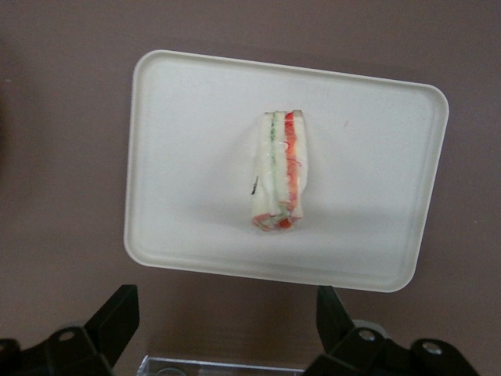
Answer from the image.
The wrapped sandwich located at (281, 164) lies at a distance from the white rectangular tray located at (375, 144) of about 14.3 cm.
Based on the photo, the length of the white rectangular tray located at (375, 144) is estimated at 38.0 cm.
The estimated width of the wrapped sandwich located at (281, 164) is 5.3 cm.
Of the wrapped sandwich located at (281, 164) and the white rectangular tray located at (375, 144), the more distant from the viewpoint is the white rectangular tray.
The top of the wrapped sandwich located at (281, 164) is 9.6 cm above the table.
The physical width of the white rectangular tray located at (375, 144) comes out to 26.8 cm.
